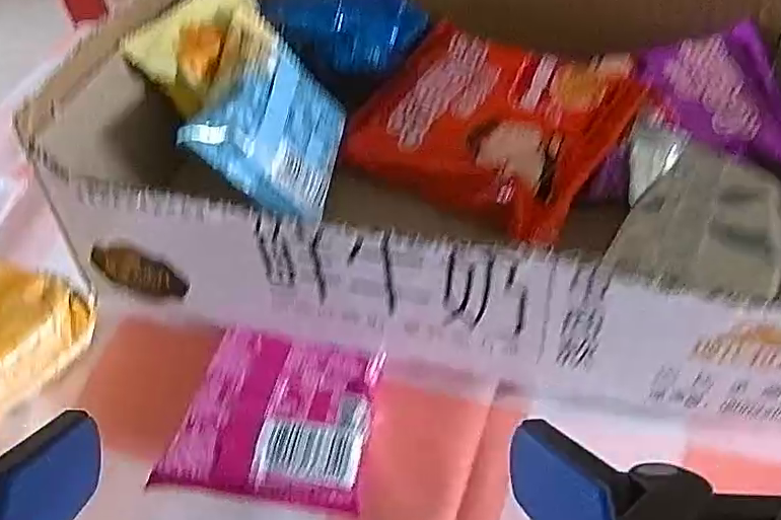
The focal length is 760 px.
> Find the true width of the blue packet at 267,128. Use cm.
Looks like 5.6 centimetres.
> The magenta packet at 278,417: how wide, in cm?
Around 6.1 centimetres across.
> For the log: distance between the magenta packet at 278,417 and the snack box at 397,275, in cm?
Approximately 6.4 centimetres.
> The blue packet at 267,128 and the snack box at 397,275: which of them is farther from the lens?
The blue packet is further.
